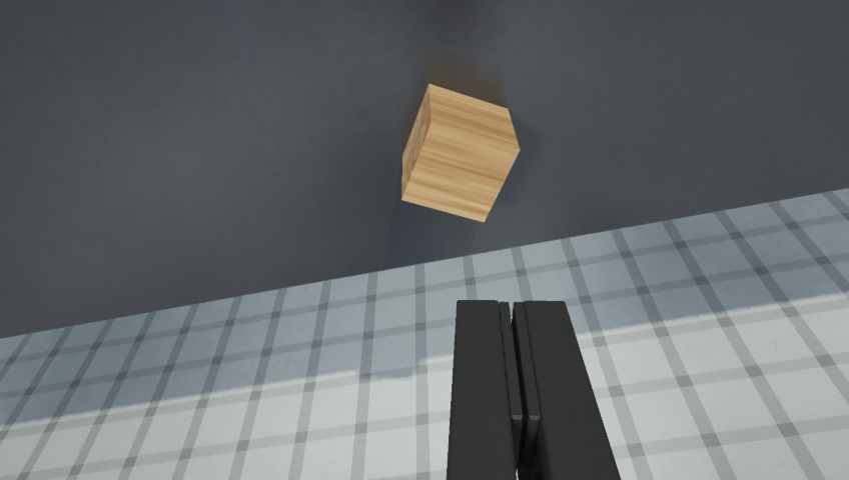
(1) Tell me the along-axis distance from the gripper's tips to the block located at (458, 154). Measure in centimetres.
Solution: 5.1cm
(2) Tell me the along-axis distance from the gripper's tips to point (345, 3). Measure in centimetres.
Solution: 7.0cm
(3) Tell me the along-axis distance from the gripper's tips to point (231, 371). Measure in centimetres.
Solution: 12.7cm
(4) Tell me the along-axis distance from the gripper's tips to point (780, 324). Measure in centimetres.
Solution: 11.4cm
